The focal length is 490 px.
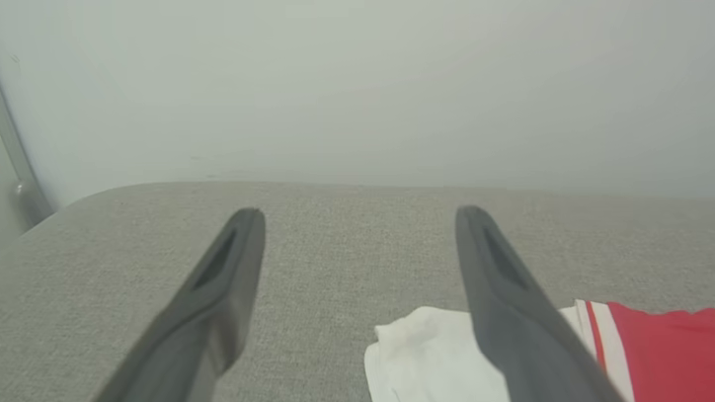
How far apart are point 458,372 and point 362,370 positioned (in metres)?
0.05

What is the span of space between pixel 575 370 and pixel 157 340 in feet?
0.20

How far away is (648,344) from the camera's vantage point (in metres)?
0.26

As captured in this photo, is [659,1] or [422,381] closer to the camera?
[422,381]

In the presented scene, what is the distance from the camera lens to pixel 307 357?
0.902 feet

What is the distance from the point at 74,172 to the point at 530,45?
701 millimetres

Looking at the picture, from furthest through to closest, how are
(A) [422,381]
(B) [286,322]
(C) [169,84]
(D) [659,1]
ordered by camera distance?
(C) [169,84]
(D) [659,1]
(B) [286,322]
(A) [422,381]

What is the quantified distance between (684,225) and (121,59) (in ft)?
2.26

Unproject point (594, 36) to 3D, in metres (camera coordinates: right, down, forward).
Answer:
(0.279, -0.195, 0.552)

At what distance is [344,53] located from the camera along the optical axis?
611 mm

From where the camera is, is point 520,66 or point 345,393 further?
point 520,66

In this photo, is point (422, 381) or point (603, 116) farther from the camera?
point (603, 116)

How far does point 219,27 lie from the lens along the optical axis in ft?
2.04

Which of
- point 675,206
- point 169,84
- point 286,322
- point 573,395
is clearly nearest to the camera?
point 573,395

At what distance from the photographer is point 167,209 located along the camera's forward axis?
451 millimetres

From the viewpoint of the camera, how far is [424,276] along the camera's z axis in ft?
1.09

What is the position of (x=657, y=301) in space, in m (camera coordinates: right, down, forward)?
(0.189, 0.064, 0.297)

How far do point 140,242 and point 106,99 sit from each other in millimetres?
397

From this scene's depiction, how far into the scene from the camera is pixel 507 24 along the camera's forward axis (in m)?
0.56

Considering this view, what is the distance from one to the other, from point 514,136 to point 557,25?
146mm

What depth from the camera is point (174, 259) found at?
14.61 inches

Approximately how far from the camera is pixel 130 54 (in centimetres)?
65.9

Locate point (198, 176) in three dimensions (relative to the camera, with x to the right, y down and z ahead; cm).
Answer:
(-24.0, -3.8, 74.0)
